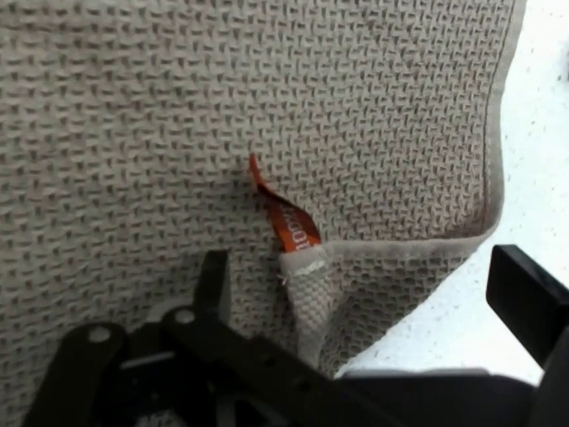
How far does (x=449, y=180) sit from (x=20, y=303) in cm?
16.6

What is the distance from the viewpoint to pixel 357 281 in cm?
18.7

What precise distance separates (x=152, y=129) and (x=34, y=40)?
37mm

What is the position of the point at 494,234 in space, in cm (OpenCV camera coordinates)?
(10.3, 1.0, 24.0)

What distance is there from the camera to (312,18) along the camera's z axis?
154 millimetres

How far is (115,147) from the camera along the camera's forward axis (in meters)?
0.14

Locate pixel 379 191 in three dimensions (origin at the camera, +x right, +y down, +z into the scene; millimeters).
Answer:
(37, -9, 190)

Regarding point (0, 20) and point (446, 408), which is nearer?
point (446, 408)

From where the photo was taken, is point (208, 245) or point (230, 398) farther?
point (208, 245)

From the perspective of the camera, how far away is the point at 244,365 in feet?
0.30

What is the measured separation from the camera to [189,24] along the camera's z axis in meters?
0.14

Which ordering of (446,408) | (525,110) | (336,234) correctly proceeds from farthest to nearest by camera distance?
(525,110)
(336,234)
(446,408)

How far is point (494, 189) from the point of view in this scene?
0.22 metres

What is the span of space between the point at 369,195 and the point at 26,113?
12.0cm

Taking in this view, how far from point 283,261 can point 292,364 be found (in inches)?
3.21

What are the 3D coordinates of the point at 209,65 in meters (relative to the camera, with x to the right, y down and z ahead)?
(-0.022, -0.044, 0.142)

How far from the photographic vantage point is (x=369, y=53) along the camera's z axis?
0.556ft

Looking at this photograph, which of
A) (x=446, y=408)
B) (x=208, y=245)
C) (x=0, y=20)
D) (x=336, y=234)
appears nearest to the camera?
(x=446, y=408)

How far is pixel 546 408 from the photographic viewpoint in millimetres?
77

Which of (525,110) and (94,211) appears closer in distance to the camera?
(94,211)

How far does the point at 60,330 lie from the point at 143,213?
44mm

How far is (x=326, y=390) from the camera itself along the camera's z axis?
0.268 feet

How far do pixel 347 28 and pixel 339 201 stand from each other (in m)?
0.06
